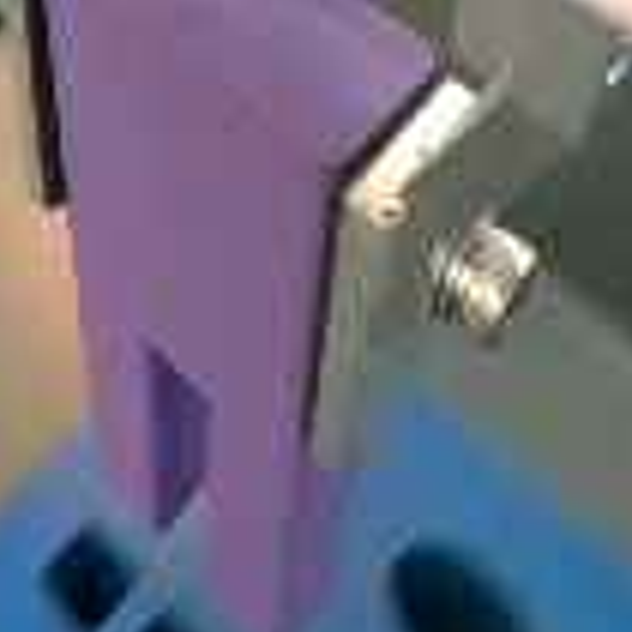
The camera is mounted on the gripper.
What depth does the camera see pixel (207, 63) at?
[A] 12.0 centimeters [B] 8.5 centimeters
[A] 12.0 centimeters
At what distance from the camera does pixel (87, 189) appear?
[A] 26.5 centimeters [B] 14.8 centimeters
[B] 14.8 centimeters
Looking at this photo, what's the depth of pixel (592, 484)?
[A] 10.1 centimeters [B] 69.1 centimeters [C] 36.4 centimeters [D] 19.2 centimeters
[C] 36.4 centimeters
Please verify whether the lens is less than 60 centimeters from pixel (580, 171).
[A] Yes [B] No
[A] Yes
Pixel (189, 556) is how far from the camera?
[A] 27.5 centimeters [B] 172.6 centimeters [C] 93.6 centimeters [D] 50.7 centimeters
[A] 27.5 centimeters
